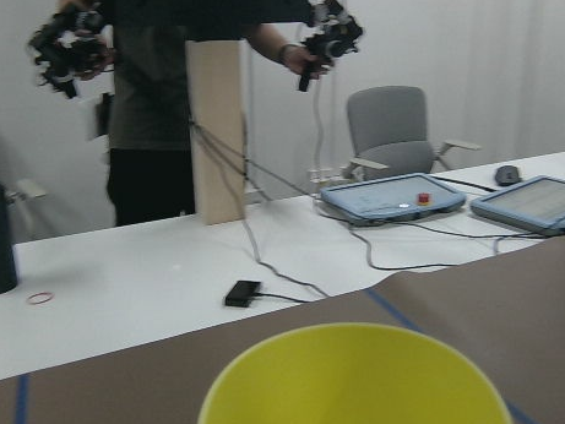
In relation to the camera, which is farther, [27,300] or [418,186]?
[418,186]

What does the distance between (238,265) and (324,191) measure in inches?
12.11

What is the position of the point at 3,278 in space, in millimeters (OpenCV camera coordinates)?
(-418, 100, 877)

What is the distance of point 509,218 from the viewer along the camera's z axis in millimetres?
1040

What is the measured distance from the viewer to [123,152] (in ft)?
4.013

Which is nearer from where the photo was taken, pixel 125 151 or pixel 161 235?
pixel 161 235

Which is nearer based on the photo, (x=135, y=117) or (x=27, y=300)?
(x=27, y=300)

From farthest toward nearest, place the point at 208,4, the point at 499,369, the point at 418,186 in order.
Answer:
1. the point at 418,186
2. the point at 208,4
3. the point at 499,369

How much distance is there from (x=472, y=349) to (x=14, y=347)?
1.872 feet

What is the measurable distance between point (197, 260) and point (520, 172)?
0.856 metres

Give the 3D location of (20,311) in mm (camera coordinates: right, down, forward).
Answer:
(-380, 145, 849)

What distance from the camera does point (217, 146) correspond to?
1.052 metres

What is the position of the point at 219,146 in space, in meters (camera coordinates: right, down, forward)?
(-0.115, -0.121, 1.054)

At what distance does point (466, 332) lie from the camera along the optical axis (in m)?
0.626

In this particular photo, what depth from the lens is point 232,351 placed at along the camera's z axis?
0.615 m

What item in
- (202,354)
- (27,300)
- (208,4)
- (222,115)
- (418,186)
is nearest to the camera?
(202,354)

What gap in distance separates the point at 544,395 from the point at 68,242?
841mm

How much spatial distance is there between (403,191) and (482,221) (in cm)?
17.2

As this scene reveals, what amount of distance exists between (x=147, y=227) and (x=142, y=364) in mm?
533

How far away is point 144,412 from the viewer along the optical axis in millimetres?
529

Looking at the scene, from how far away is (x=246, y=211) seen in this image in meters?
1.150

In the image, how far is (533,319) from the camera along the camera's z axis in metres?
0.643

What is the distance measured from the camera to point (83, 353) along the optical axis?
2.381 ft
